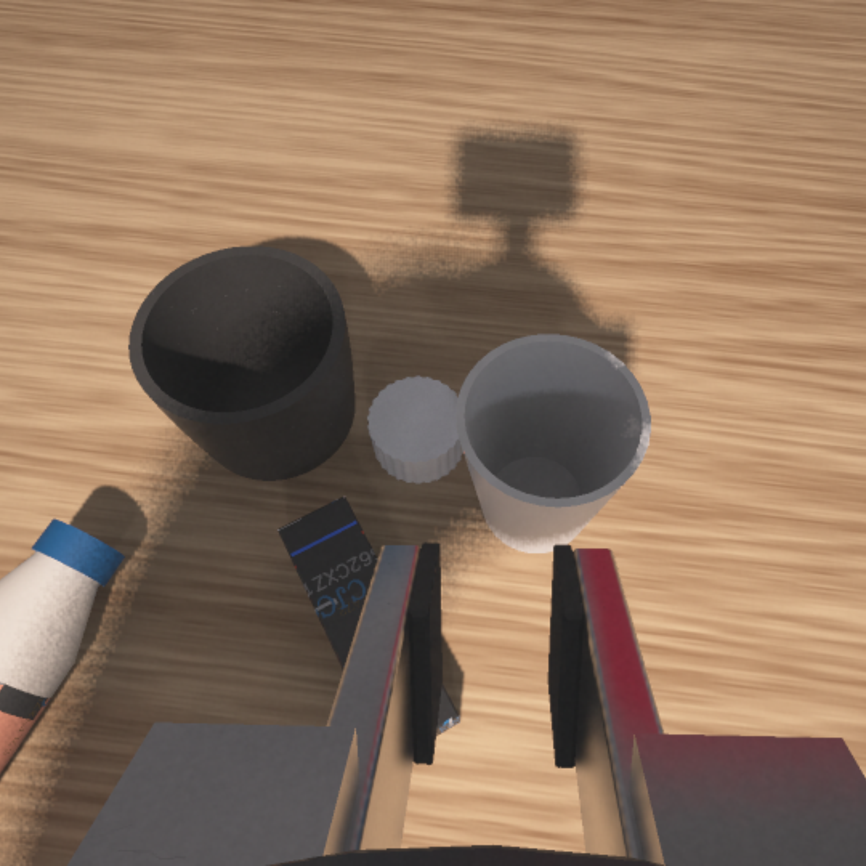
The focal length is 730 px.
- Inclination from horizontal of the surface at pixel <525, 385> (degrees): 83°
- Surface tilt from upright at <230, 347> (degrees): 6°
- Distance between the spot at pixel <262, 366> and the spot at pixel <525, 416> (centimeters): 13.3 cm
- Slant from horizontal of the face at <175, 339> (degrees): 86°
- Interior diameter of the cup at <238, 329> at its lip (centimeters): 7.2 cm
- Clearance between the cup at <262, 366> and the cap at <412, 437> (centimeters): 0.9 cm
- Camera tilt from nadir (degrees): 27°
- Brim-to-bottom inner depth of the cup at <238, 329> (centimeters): 6.3 cm
